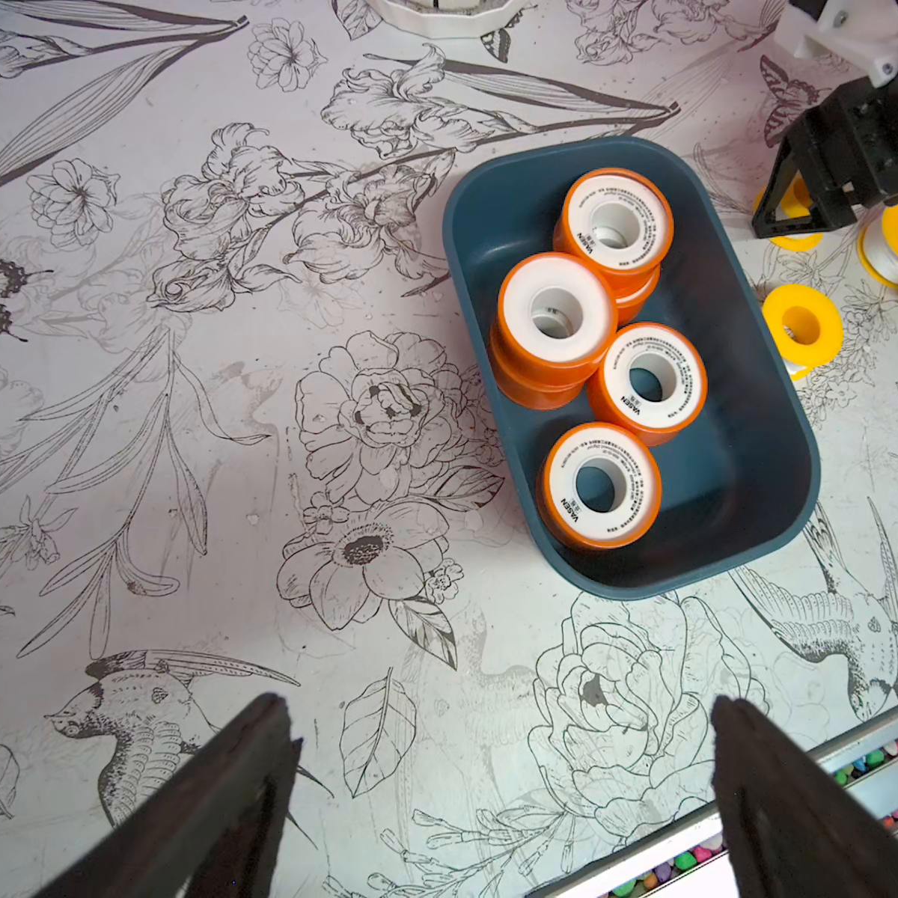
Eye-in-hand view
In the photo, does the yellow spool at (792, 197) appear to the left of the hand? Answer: No.
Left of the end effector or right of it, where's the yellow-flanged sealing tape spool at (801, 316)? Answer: right
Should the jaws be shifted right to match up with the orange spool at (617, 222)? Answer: Yes.
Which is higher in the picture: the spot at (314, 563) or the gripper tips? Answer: The spot at (314, 563).
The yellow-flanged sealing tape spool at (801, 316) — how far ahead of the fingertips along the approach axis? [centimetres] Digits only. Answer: 28
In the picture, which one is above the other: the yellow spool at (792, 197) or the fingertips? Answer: The yellow spool at (792, 197).
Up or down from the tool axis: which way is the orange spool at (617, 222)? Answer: up
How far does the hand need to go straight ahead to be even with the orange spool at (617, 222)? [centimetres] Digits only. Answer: 29
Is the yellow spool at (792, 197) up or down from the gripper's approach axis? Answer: up
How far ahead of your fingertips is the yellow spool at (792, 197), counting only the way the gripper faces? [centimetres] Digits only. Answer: 32
